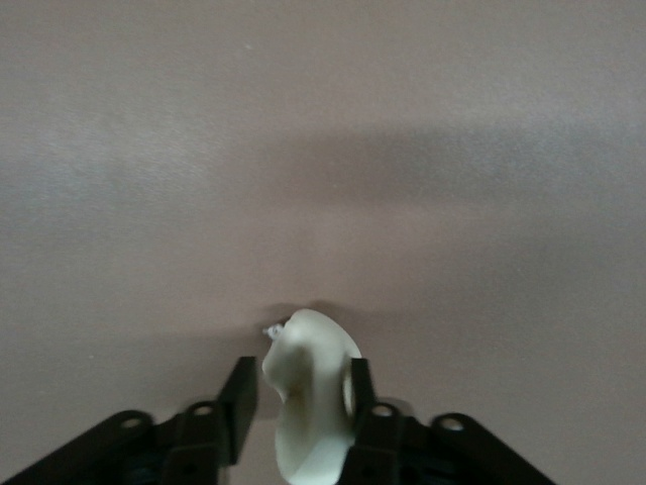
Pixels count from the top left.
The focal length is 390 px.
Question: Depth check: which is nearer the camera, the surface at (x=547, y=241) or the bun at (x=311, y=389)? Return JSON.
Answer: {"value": "bun at (x=311, y=389)"}

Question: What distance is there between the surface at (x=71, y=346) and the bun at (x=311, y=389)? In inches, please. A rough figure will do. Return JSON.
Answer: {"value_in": 4}

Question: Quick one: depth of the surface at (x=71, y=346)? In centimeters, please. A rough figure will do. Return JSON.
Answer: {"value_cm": 17}

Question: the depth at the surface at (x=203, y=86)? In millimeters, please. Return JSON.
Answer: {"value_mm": 156}

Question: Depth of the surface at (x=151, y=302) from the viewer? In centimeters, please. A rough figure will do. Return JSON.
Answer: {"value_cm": 17}

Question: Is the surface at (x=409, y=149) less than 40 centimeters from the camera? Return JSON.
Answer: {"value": true}

